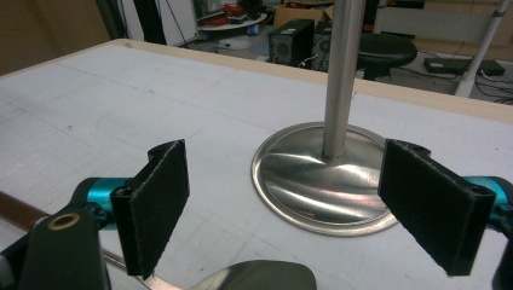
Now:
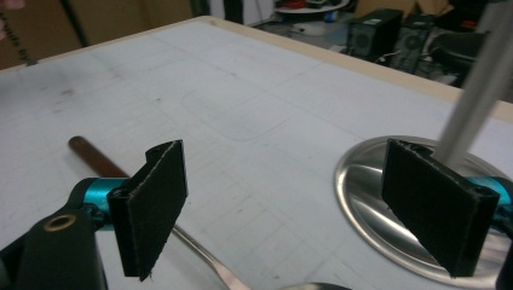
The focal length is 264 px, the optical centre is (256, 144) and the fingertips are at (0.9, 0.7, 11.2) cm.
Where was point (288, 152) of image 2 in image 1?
[207, 155]
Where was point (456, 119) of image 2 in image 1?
[331, 97]
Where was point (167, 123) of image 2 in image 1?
[81, 149]
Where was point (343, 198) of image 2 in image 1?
[259, 186]
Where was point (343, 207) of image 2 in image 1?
[259, 193]
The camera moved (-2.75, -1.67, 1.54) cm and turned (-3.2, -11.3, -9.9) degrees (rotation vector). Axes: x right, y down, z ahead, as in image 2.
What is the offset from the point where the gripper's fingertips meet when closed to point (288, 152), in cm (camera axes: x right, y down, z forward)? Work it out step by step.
In image 1: (207, 155)
Lens distortion: small
With the camera's turn undone = (207, 155) rotated by (3.2, 11.3, 9.9) degrees = (260, 136)
Shift in x = 260 - 288 = -28 px
Pixels from centre = 260 - 256 = 4 px
Depth = (focal length · move right - pixels from centre · move ahead) / shift = (264 · (-2.75) - 4 · 1.54) / (-28) = (-726 - 6.16) / (-28) = -732.16 / (-28) = 26.1 cm
Right of the camera = (x - centre x) · depth / focal length = (288 - 256) · 26.1 / 264 = 3.2 cm
Down from the camera = (y - centre y) · depth / focal length = (152 - 144) · 26.1 / 264 = 0.8 cm
From the fingertips = (right, down, depth) - fingertips = (3.2, 0.8, 26.1) - (0.9, 0.7, 11.2) = (2.3, 0.1, 14.9) cm
Between the fingers? no
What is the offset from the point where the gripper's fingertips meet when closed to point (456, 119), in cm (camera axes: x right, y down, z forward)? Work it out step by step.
In image 1: (331, 97)
Lens distortion: small
With the camera's turn undone = (331, 97) rotated by (3.2, 11.3, 9.9) degrees = (402, 97)
Shift in x = 402 - 456 = -54 px
Pixels from centre = 402 - 256 = 146 px
Depth = (focal length · move right - pixels from centre · move ahead) / shift = (264 · (-2.75) - 146 · 1.54) / (-54) = (-726 - 224.84) / (-54) = -950.84 / (-54) = 17.6 cm
Right of the camera ≈ 13.5 cm
Down from the camera ≈ -1.7 cm
From the fingertips = (right, down, depth) - fingertips = (13.5, -1.7, 17.6) - (0.9, 0.7, 11.2) = (12.6, -2.4, 6.4) cm
Between the fingers? no
